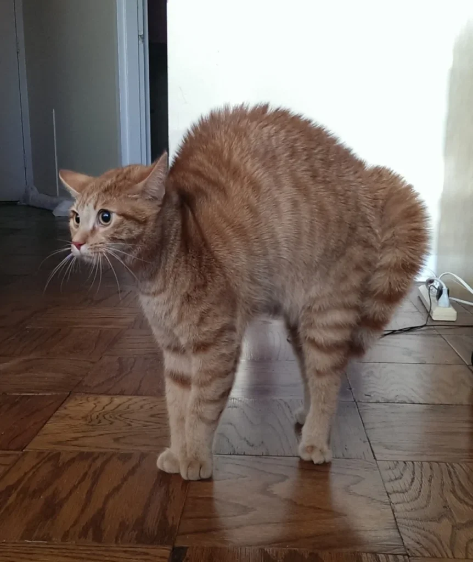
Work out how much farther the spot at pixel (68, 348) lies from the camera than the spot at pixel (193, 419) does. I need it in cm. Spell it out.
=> thirty-three centimetres
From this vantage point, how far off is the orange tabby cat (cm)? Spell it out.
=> ninety-one centimetres
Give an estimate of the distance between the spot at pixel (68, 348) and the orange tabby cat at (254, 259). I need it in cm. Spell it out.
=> forty-one centimetres
